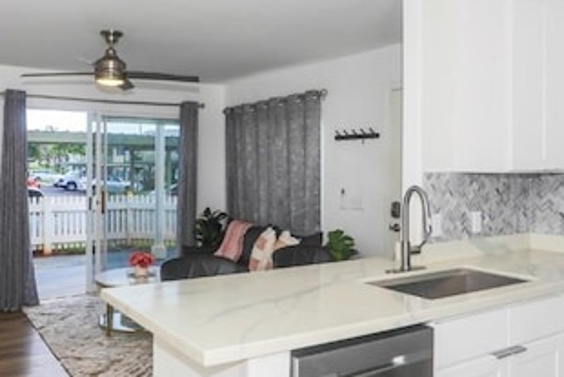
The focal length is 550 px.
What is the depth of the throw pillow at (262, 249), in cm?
491.8
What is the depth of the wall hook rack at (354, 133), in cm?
480.3
